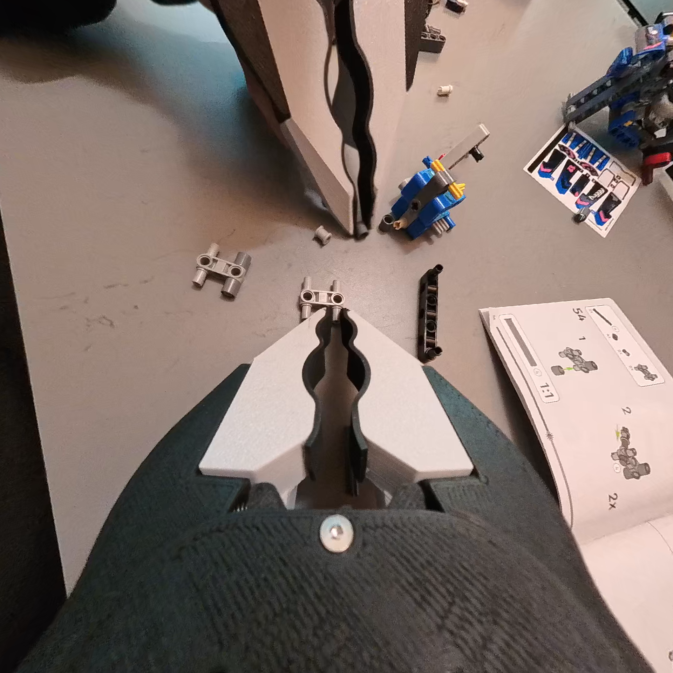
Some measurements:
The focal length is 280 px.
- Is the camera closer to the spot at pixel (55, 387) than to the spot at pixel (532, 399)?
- Yes.
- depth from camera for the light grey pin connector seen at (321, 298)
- 6.1 in.
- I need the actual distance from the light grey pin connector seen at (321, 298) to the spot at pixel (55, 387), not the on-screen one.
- 5.0 in.
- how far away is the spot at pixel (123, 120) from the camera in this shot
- 6.5 in.
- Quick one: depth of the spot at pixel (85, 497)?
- 4.5 in.
